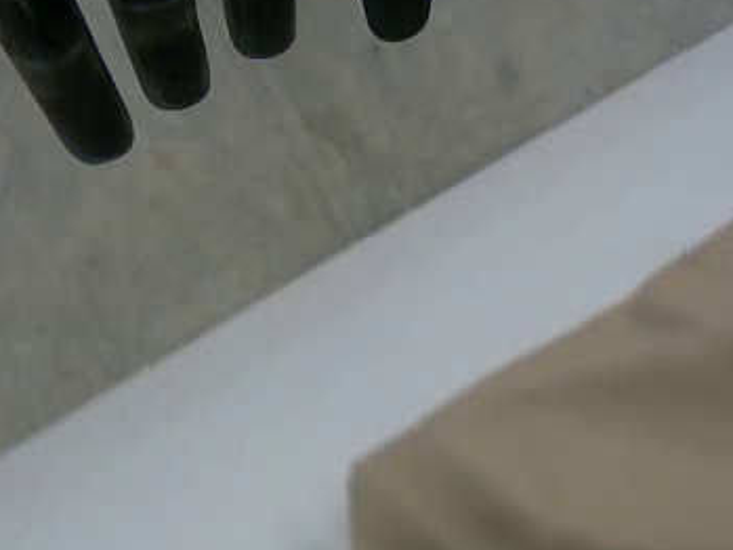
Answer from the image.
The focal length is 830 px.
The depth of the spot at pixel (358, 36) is 0.749 metres.
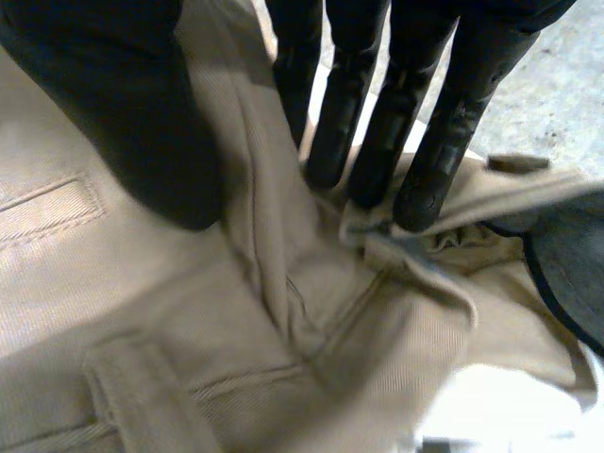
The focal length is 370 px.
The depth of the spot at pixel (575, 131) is 0.521 metres.
